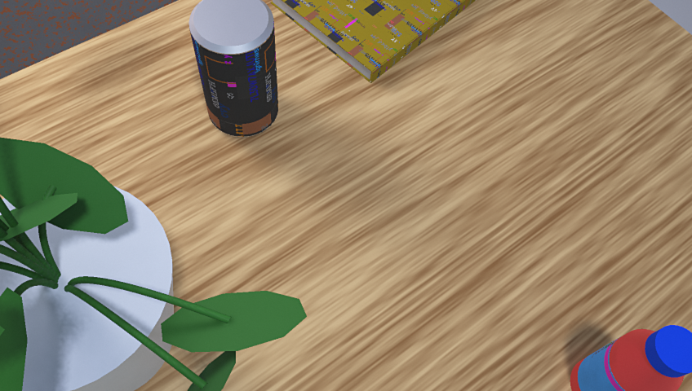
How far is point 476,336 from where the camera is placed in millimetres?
496

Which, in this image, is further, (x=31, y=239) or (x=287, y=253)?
(x=287, y=253)

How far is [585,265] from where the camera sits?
0.53m

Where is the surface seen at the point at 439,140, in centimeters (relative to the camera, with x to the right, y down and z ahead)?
(8.9, -5.2, 58.5)

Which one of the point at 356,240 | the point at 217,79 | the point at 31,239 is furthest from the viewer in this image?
the point at 356,240

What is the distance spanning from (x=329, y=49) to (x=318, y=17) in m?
0.03

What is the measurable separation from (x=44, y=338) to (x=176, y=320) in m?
0.09

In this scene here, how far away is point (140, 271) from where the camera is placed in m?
0.38

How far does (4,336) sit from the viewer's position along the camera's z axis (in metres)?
0.28

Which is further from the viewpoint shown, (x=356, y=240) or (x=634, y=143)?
(x=634, y=143)

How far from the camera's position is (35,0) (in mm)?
930

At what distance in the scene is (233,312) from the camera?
31.3 centimetres

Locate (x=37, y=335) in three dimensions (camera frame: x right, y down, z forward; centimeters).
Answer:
(-17.7, 8.0, 35.2)

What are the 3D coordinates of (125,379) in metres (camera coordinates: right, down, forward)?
(-0.142, 0.118, 0.395)

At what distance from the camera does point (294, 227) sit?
532 mm

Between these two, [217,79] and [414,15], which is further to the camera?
[414,15]

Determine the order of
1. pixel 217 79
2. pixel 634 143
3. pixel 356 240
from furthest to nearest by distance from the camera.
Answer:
pixel 634 143, pixel 356 240, pixel 217 79

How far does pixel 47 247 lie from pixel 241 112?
0.746 ft

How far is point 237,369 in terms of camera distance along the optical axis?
472 mm

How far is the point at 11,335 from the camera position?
10.83 inches

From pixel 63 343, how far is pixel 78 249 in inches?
2.29

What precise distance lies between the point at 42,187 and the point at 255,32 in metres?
0.21

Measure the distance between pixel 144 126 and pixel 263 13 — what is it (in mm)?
170
